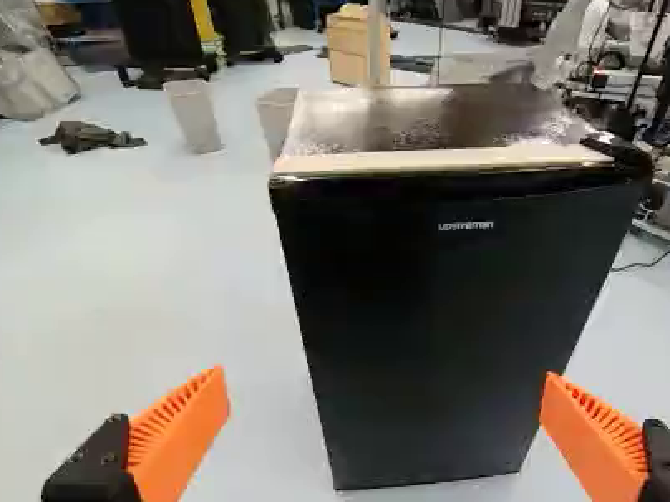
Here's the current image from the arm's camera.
Q1. Locate the door with one point. It may not be in the frame, in which case answer "absent".
A1. (415, 376)

Q2. distance camera the fridge @ (440, 277)
(Unit: centimetres)
It may not be in the frame, in which case answer "absent".
A2. 54 cm

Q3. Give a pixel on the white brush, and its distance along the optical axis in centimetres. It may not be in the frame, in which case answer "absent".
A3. absent

Q4. Is the spot at (327, 179) out past 20 cm from the camera? Reply YES or NO.
A4. YES

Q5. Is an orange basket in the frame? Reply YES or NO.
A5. NO

